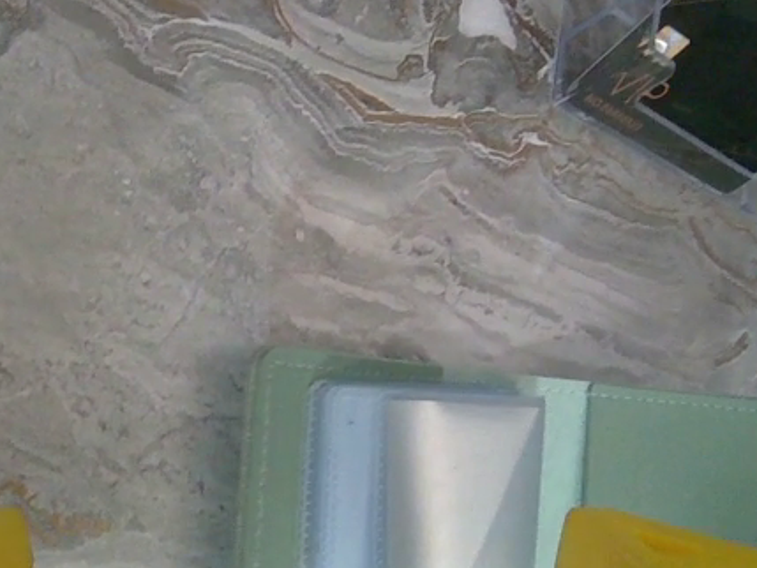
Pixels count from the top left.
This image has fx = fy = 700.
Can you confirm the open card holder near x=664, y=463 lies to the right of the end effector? Yes.
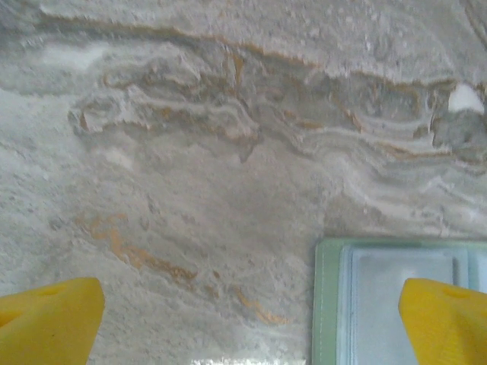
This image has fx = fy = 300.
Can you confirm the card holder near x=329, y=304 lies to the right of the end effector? Yes.
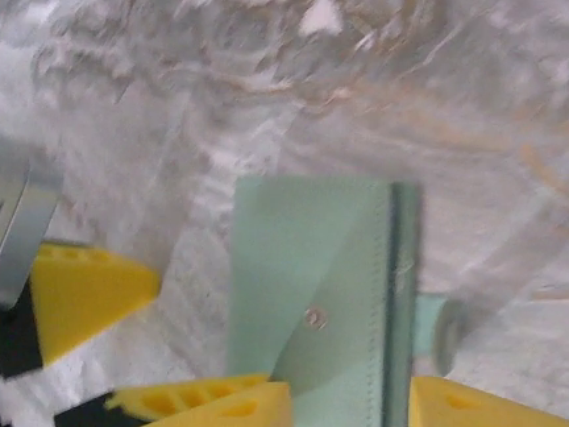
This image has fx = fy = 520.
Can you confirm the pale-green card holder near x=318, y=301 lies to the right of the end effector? No.
